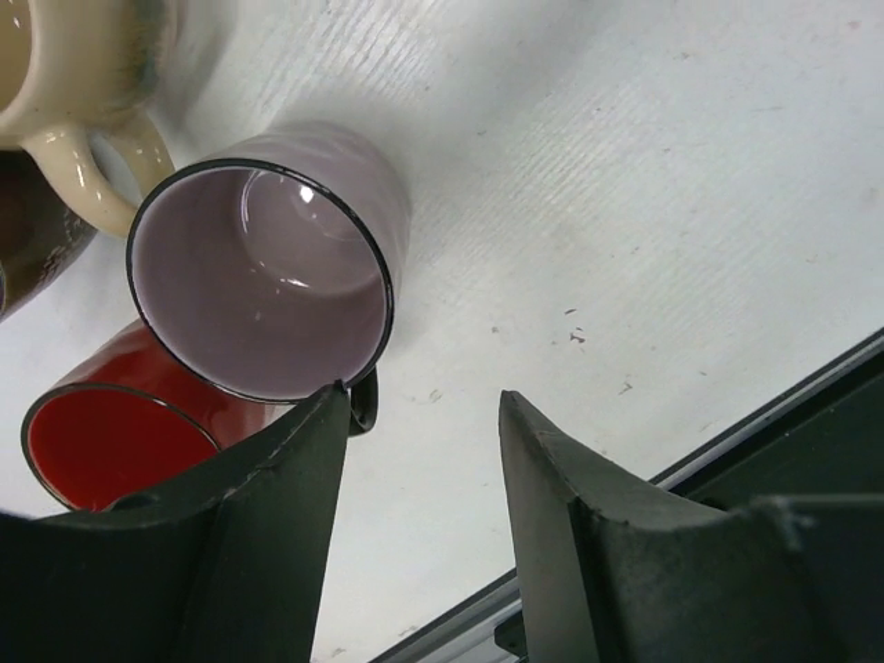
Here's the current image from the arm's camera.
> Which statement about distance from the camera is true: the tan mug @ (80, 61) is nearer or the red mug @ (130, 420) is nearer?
the tan mug is nearer
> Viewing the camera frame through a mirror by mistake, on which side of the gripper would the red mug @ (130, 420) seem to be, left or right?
right
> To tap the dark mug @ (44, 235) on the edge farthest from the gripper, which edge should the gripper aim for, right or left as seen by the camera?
left
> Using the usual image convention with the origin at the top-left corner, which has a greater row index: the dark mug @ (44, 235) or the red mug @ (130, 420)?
the red mug
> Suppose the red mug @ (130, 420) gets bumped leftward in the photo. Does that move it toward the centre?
no
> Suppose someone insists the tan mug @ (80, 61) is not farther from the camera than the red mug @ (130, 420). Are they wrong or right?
right
